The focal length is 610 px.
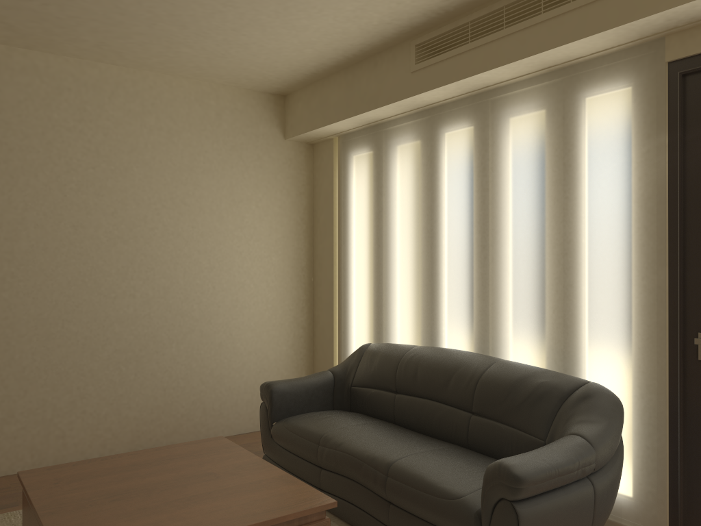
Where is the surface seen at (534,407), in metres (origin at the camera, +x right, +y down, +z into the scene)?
(0.95, 0.75, 3.15)

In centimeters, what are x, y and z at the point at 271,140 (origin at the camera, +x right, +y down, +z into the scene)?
(-71, -110, 544)

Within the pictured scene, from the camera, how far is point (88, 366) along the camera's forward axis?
4550mm

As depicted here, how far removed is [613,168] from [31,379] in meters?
4.06

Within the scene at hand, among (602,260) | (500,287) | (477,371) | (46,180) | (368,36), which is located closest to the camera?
(602,260)

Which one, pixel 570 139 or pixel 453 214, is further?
pixel 453 214

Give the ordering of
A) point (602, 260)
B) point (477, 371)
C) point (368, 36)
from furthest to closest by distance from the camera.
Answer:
1. point (368, 36)
2. point (477, 371)
3. point (602, 260)

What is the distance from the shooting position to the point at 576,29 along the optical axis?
10.1ft

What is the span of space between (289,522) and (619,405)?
167 centimetres

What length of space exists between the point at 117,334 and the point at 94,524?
254 cm

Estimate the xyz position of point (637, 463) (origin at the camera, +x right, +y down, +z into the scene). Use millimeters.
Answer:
(1467, 1023, 3101)

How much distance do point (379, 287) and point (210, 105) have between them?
2092 millimetres

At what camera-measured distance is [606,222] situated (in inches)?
128

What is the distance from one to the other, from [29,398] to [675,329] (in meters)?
4.15

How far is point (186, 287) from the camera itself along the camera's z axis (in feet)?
16.4

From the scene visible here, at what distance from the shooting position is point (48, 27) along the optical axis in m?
3.91

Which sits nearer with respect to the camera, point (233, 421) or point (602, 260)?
point (602, 260)

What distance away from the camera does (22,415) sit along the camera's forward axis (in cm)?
429

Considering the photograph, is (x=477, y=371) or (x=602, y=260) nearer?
(x=602, y=260)

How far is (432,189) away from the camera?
4339 millimetres

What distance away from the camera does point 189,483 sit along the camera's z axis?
8.99ft

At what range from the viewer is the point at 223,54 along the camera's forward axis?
4.43 metres

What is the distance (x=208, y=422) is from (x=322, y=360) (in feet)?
3.72
